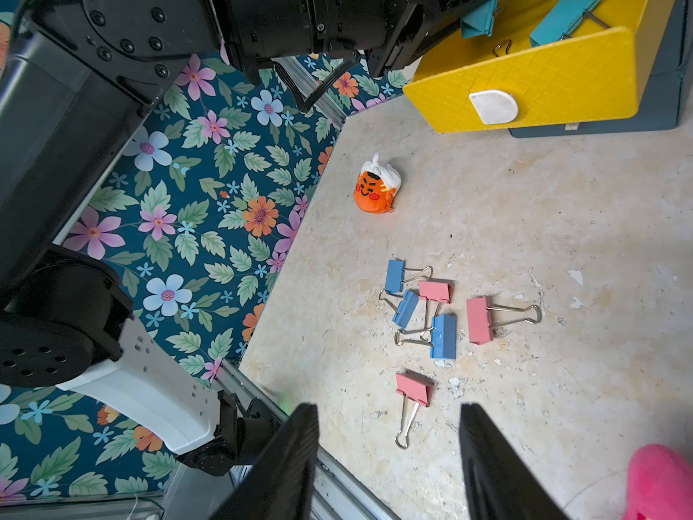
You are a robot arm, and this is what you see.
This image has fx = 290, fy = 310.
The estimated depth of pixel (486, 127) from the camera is 0.261 m.
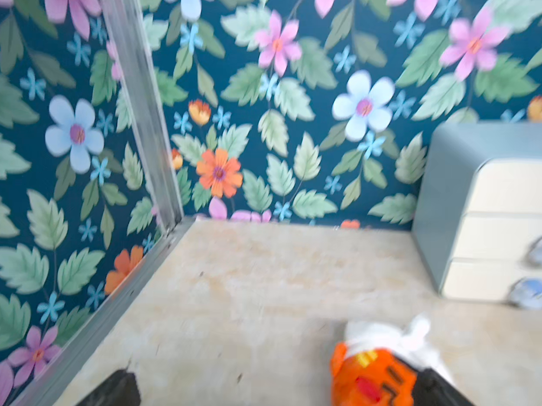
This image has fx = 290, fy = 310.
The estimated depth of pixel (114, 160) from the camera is 0.448 m.
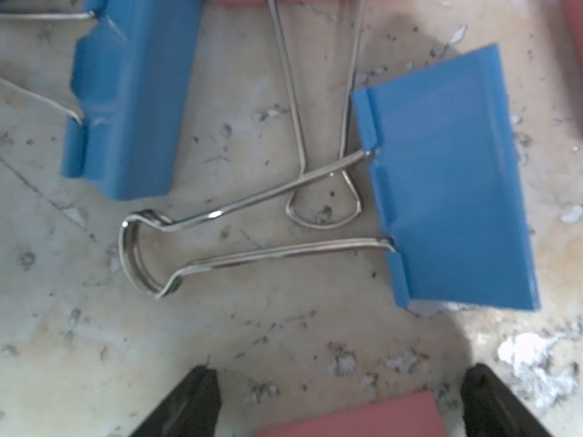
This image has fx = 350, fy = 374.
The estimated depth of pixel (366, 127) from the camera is 0.075 m.
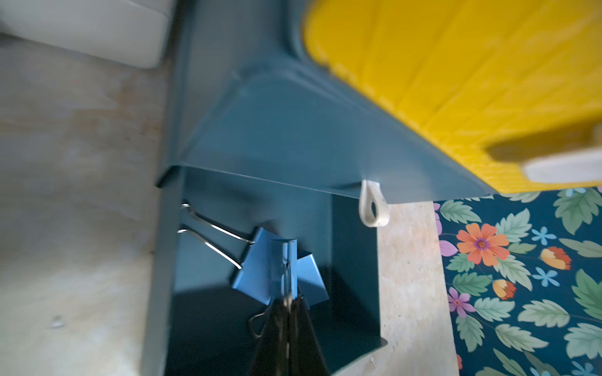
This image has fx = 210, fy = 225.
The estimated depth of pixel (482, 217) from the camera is 0.480 m.
